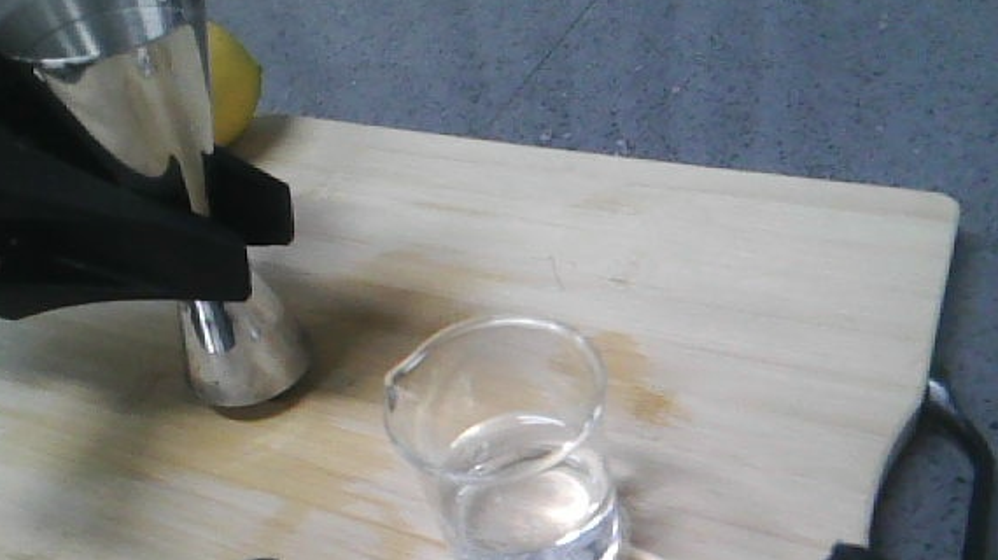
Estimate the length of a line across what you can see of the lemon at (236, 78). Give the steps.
Real size ≈ 4.2 cm
Opposite edges: (234, 36), (239, 135)
Size in pixels = sqrt((239 - 234)^2 + (135 - 36)^2) = 99 px
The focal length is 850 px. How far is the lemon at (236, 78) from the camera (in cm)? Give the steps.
Depth = focal length * real size / size in pixels = 850 * 4.2 / 99 = 36.1 cm
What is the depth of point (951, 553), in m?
0.228
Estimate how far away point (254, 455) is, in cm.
26.3
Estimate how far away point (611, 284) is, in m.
0.296
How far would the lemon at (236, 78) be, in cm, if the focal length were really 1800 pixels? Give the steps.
Depth = focal length * real size / size in pixels = 1800 * 4.2 / 99 = 76.4 cm
